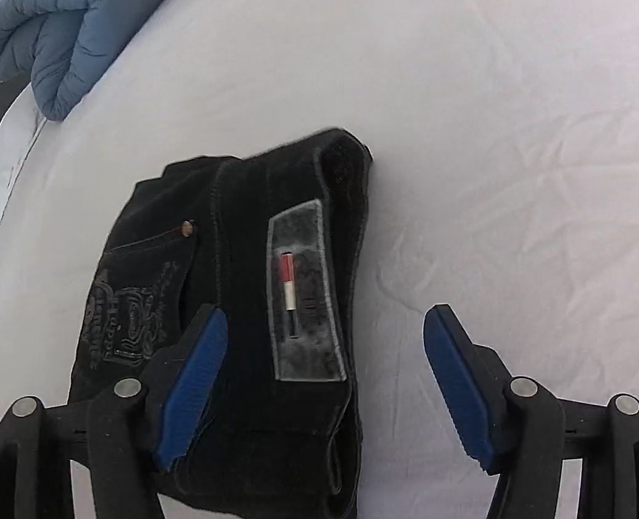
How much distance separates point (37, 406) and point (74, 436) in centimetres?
1.4

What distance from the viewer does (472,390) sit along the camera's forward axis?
0.275ft

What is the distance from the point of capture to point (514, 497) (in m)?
0.06

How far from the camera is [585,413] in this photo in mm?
72

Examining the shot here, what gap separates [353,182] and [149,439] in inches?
7.66

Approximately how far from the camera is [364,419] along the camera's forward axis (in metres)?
0.20

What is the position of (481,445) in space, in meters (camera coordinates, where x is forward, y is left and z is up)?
(0.073, -0.035, -0.043)

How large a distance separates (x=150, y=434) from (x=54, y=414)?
28 mm

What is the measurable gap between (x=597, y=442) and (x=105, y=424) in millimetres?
109

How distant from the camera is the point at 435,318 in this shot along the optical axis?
110 mm

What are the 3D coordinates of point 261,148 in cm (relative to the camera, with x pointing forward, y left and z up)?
(32.6, 5.2, 9.7)

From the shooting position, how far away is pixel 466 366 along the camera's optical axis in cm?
9.1

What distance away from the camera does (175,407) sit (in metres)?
0.08

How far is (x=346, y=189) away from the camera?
0.23 m

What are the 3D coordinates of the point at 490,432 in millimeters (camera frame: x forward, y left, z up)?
(72, -37, -39)

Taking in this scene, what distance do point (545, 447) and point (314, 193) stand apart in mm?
190

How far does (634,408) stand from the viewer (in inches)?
2.53
